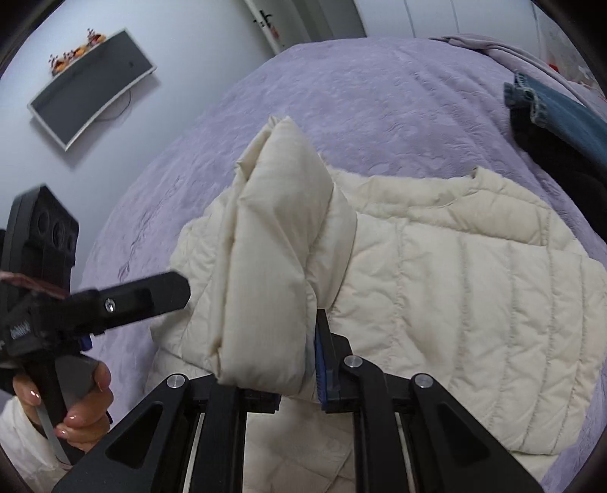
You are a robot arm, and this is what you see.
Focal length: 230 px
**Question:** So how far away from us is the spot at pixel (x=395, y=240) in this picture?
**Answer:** approx. 150 millimeters

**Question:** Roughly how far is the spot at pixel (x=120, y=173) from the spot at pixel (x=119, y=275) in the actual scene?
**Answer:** approx. 1129 millimeters

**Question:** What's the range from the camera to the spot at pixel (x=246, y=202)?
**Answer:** approx. 90 millimeters

